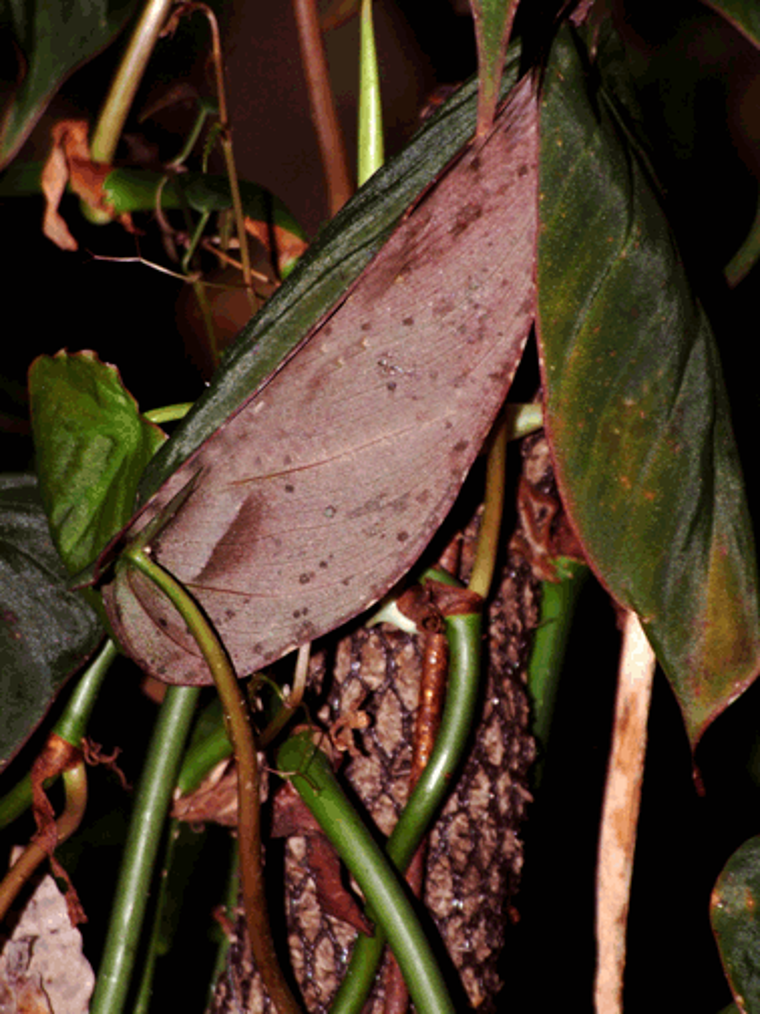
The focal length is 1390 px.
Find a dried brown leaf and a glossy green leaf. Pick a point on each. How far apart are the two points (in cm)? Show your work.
Dried brown leaf: pixel (75, 178), depth ≈ 25.1 cm
Glossy green leaf: pixel (322, 276), depth ≈ 18.9 cm
Gap across the image ≈ 5.5 cm
Depth gap = 25.1 - 18.9 = 6.2 cm
Distance = √(gap across the image² + depth gap²) = √(5.5² + 6.2²) = 8.3 cm
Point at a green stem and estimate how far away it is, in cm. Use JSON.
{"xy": [551, 648], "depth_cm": 24.6}
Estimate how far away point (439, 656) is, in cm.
21.9
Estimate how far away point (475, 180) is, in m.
0.182
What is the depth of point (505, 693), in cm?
23.2
